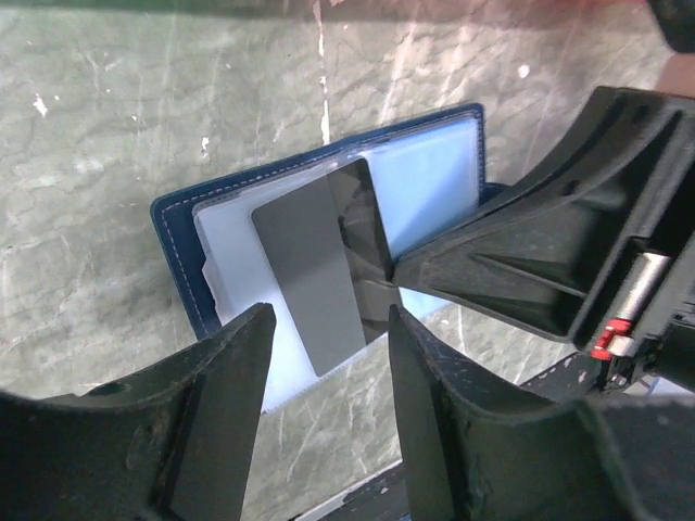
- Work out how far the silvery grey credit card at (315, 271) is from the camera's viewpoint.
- 17.8 cm
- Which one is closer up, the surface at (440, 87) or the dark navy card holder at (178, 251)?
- The dark navy card holder at (178, 251)
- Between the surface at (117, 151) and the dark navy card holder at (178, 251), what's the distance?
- 3.8 cm
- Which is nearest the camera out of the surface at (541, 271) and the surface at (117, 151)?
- The surface at (117, 151)
